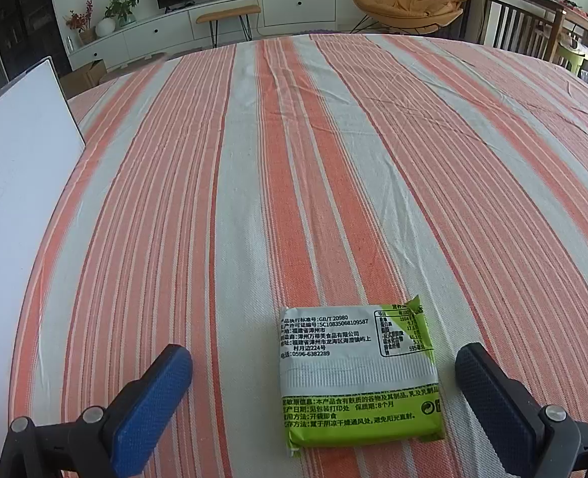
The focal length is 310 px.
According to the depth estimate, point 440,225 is 15 centimetres from the camera.
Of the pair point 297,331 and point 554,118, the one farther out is point 554,118.
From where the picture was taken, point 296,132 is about 21 centimetres away.
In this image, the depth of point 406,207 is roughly 15 centimetres.
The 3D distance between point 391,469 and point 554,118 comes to 36 centimetres.
